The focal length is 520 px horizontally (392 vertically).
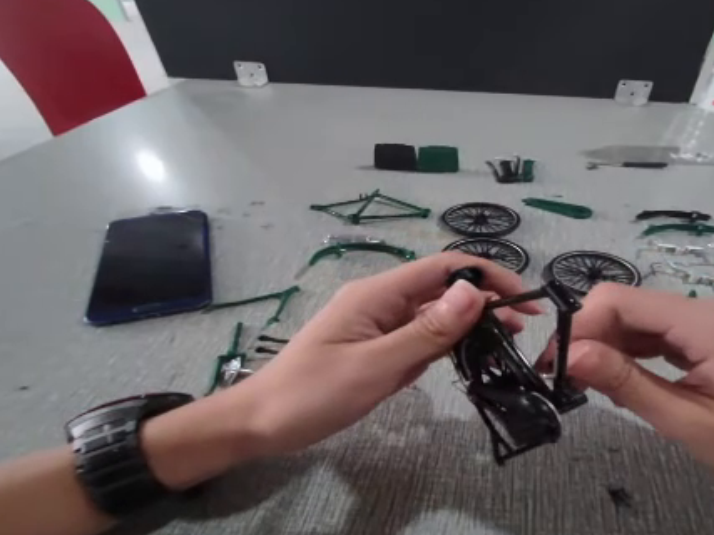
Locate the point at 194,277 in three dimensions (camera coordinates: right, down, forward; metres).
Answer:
(-0.110, 0.011, 0.397)

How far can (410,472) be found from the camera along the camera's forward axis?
24.0 cm

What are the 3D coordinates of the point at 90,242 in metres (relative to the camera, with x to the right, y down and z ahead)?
(-0.202, -0.025, 0.458)

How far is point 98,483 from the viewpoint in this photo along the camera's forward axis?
206 mm

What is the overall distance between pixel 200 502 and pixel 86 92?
1618mm

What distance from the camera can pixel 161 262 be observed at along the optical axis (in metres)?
0.42

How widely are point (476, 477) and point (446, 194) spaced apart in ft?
1.09

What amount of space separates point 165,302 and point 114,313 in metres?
0.03

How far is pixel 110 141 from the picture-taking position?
0.67m

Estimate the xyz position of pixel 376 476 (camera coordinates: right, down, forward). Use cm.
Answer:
(1.0, 13.1, 24.2)

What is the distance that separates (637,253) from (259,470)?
32.3 cm

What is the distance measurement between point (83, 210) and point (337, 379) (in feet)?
1.36

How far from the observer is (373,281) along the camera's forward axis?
206 mm

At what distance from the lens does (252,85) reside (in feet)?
2.82

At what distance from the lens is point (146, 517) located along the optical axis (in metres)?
0.23

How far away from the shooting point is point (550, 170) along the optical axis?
1.699 feet

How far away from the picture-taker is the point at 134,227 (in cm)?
46.8
